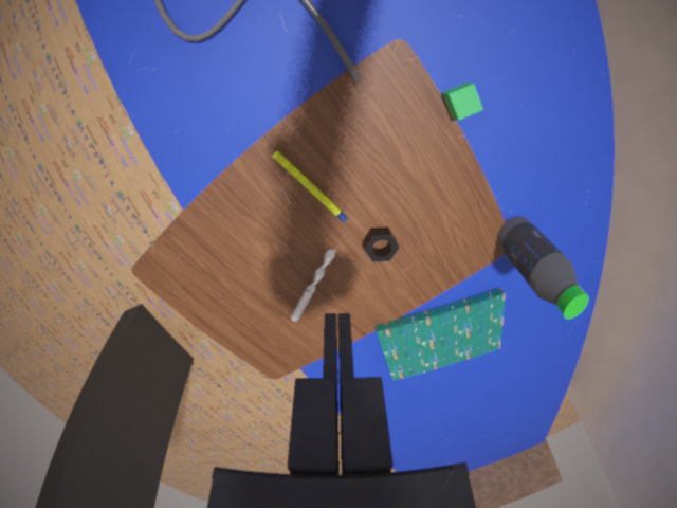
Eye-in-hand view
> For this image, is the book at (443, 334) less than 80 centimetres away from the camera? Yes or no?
yes
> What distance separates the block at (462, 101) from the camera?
It's 23.9 centimetres away.
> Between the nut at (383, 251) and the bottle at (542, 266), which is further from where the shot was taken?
The nut is the farther one.
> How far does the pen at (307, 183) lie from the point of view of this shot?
Somewhere near 28.9 centimetres.
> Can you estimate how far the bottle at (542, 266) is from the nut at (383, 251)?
roughly 16.5 centimetres
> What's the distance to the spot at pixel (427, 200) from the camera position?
Roughly 31.1 centimetres.
